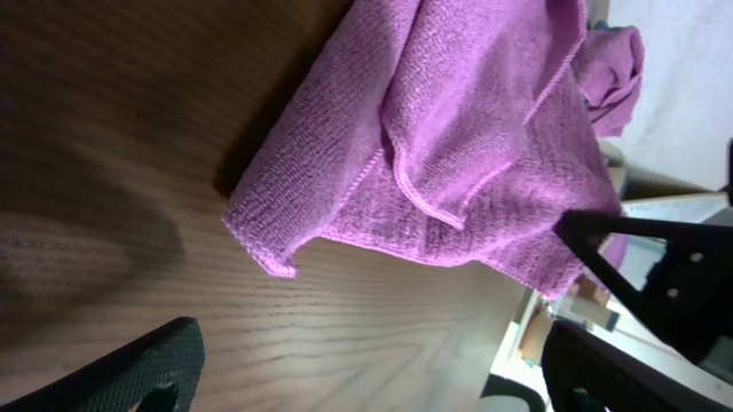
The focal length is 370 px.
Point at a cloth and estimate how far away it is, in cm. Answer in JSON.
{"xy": [609, 58], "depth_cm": 43.4}
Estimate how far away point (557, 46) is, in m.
0.245
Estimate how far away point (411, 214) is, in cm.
18.3
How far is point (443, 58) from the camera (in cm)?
16.0
